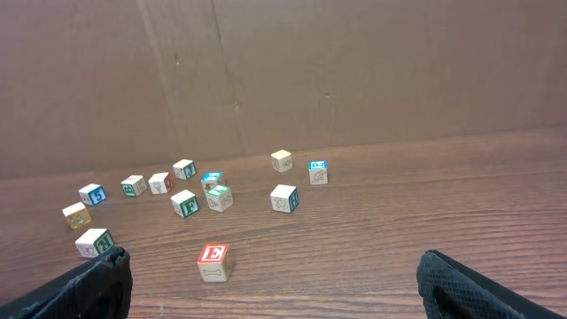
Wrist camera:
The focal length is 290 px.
To blur out the green-faced cube @ (183, 199) for privacy, which half of the image can stay sharp, left or right?
right
If the pale wooden cube @ (95, 242) were moved to the opposite side of the gripper, would it then be to the right of the gripper from the camera's view?
yes
If a plate must go to the left of both the pale wooden cube @ (95, 242) and the green-faced cube @ (183, 199) in the image, which one must it go beside, the pale wooden cube @ (95, 242) or the green-faced cube @ (183, 199)?
the pale wooden cube
